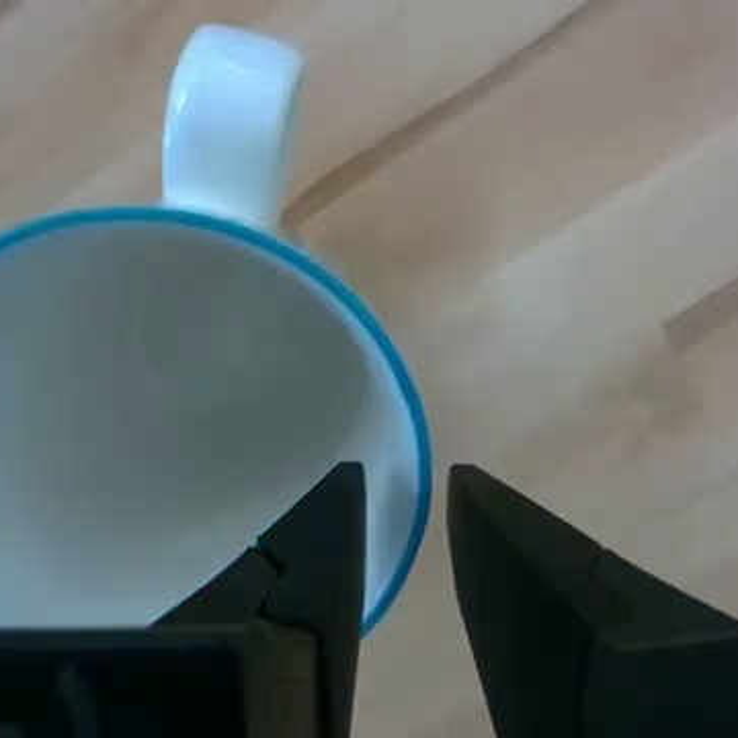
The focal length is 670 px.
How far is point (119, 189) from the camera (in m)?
0.19
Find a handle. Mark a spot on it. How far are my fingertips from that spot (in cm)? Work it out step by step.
Where the fingertips would meet: pixel (409, 491), depth ≈ 11.0 cm
Handle: pixel (230, 93), depth ≈ 9.8 cm
Ahead = object depth − fingertip depth = 9.8 − 11.0 = -1.2 cm
Right of the fingertips ≈ -2.8 cm
Down from the fingertips ≈ -6.1 cm
Straight-line distance = √(ahead² + right² + down²) = √((-1.2)² + (-2.8)² + (-6.1)²) = 6.8 cm
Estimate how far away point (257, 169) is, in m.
0.10
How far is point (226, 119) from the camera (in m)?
0.10
